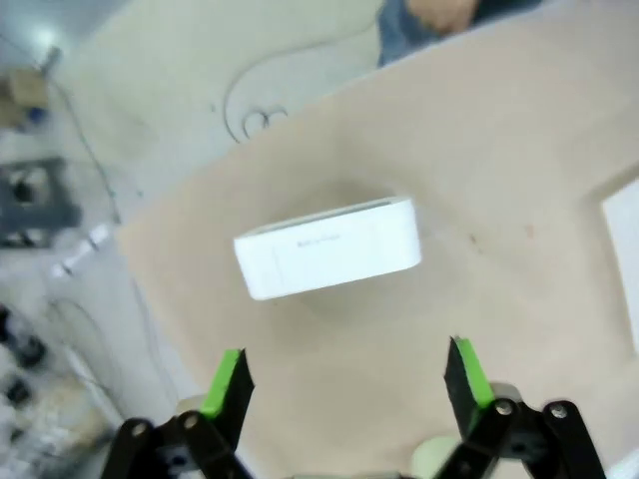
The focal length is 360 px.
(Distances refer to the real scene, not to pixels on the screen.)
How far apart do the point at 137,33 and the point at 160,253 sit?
1.422m

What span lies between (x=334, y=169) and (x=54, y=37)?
1974mm

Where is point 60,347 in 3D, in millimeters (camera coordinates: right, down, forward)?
(-1389, 550, 1533)

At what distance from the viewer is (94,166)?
1344mm

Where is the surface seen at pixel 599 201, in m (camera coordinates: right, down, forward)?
(0.281, -0.044, 0.285)

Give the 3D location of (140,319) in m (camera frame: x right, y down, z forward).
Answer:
(-0.780, 0.325, 1.420)

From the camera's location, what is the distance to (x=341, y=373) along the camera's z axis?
34.0cm

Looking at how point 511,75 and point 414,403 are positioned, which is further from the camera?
point 414,403

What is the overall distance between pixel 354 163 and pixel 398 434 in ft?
0.920

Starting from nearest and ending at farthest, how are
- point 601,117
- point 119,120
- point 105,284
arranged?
point 601,117 < point 119,120 < point 105,284

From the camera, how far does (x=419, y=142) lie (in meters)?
0.302

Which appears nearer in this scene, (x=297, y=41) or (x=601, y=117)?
(x=601, y=117)

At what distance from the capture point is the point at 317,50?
3.826 feet

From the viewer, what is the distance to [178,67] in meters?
1.233

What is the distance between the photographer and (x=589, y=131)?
0.278 meters

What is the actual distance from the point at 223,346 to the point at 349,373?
0.131m

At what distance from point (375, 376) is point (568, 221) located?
24.4 cm

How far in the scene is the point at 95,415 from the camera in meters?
1.453

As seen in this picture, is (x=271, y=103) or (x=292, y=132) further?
(x=271, y=103)

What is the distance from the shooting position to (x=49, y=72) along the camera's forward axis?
4.314ft

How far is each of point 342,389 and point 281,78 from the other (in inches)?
45.06

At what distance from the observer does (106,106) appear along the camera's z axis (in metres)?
1.297

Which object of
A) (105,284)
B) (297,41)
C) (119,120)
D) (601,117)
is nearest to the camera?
(601,117)
